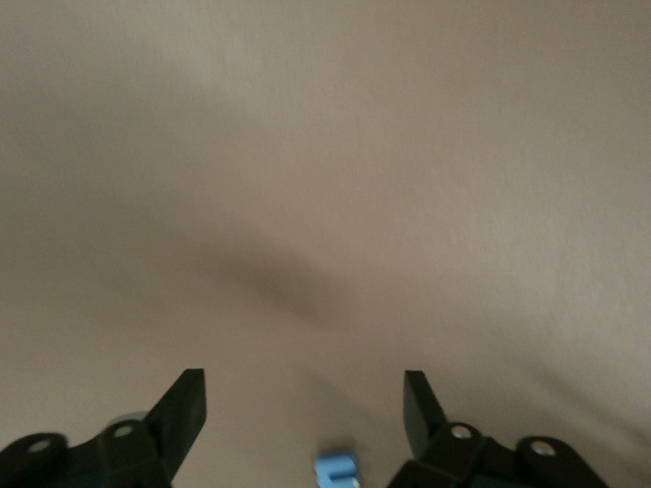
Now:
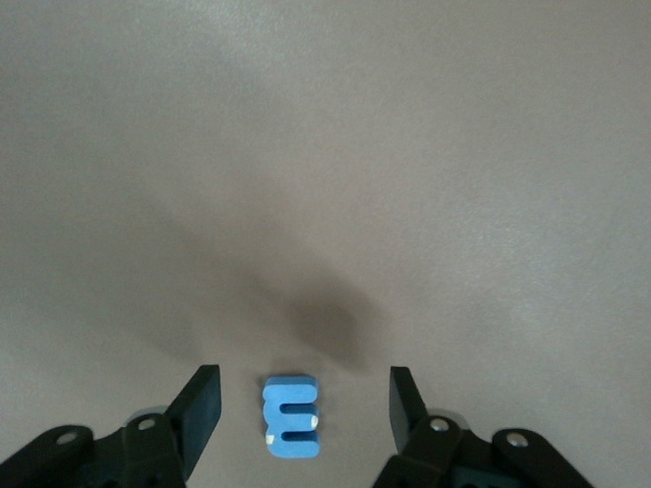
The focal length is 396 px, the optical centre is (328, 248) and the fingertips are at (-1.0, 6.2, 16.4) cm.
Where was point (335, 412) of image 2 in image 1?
[371, 473]
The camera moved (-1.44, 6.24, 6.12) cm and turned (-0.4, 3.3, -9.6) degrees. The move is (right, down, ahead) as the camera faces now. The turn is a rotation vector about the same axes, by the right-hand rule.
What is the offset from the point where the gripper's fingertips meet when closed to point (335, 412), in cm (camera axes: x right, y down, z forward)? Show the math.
Match in image 1: (371, 473)
Lens distortion: small
With the camera's turn undone = (371, 473) rotated by (0.4, -3.3, 9.6) degrees = (310, 471)
Disparity in y = 471 - 412 = 59 px
Pixels from centre = 471 - 248 = 223 px
Depth = (focal length · move down - pixels from centre · move ahead) / disparity = (396 · 6.24 - 223 · 6.12) / 59 = (2471.04 - 1364.76) / 59 = 1106.28 / 59 = 18.8 cm
Right of the camera = (x - centre x) · depth / focal length = (335 - 328) · 18.8 / 396 = 0.3 cm
Down from the camera = (y - centre y) · depth / focal length = (412 - 248) · 18.8 / 396 = 7.8 cm
From the fingertips = (right, down, depth) - fingertips = (0.3, 7.8, 18.8) - (-1.0, 6.2, 16.4) = (1.3, 1.6, 2.4) cm
Would closing now pinch that exact spot? no
